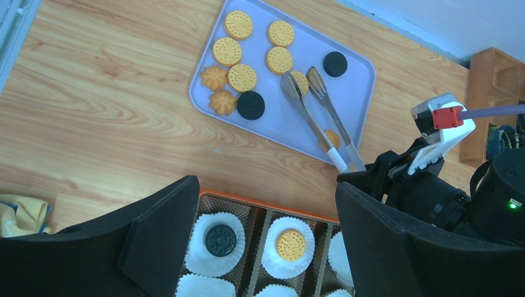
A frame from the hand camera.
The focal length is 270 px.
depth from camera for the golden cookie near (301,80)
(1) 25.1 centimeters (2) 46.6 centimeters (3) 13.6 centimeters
2
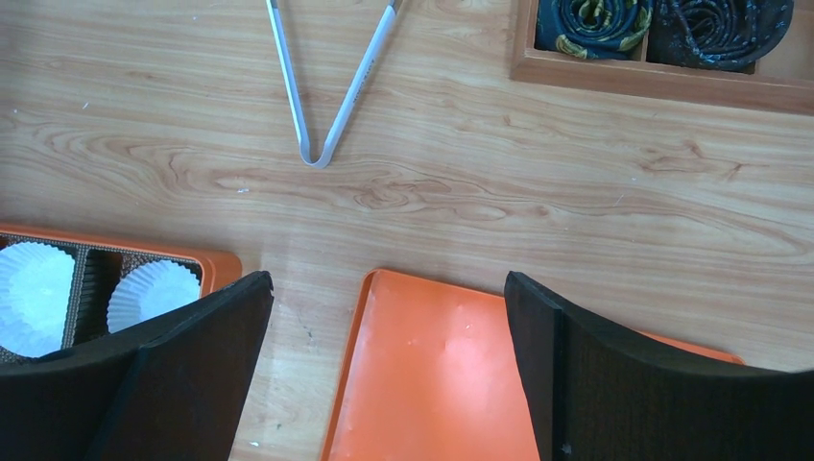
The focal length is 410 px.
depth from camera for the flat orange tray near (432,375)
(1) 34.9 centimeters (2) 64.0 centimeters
1
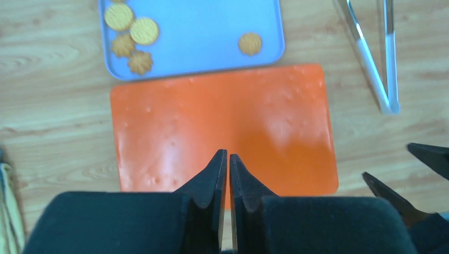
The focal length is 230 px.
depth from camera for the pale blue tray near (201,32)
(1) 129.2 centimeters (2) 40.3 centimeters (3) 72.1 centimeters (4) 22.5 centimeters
2
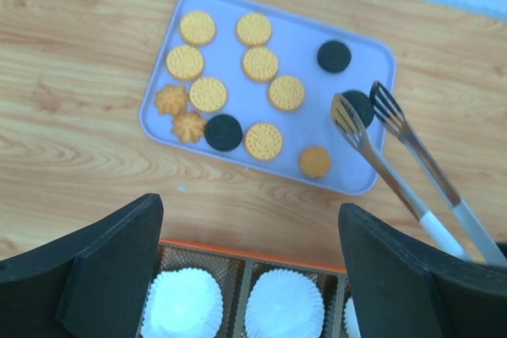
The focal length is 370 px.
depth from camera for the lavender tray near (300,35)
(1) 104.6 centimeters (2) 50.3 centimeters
2
